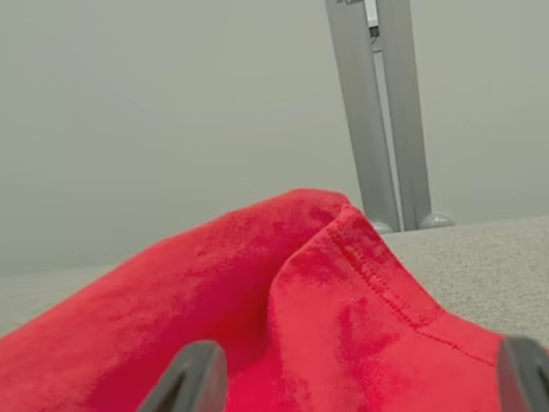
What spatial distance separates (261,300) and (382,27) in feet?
1.51

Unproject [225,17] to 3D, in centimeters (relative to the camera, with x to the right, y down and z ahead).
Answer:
(-4.4, -18.0, 70.6)

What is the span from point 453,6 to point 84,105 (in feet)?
1.28

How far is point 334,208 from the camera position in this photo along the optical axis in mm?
306

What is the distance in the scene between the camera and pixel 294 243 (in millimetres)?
304

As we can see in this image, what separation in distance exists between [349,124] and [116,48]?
248mm

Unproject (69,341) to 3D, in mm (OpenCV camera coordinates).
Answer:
(-70, 47, 242)

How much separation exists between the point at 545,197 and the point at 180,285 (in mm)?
550

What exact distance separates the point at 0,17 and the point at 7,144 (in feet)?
0.45

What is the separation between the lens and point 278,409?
9.66 inches

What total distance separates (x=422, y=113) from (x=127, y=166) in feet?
1.07

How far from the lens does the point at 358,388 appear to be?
0.797 ft

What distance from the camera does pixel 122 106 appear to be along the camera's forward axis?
0.76 m

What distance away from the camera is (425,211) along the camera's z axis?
2.466 feet

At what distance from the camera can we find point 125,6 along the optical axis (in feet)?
2.37

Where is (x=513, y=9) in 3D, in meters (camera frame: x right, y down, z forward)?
(0.224, -0.182, 0.652)

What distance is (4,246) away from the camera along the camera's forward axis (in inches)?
34.14

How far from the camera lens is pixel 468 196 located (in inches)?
28.95
